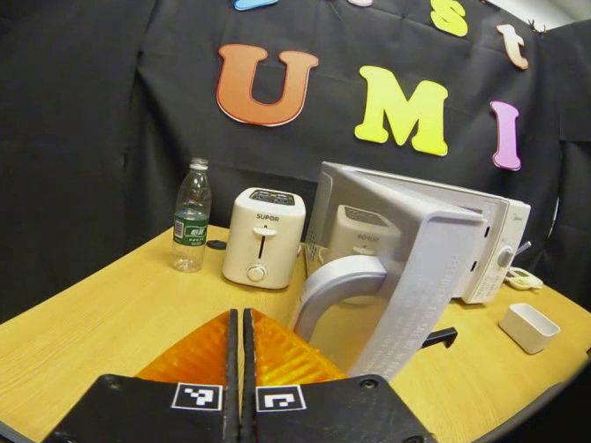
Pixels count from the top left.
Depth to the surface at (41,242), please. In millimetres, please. 510 millimetres
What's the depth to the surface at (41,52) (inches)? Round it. 13 inches
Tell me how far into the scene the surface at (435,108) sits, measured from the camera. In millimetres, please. 833 millimetres
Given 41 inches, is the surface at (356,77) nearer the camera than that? yes
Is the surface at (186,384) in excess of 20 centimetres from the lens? no
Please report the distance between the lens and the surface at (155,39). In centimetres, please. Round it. 64 centimetres
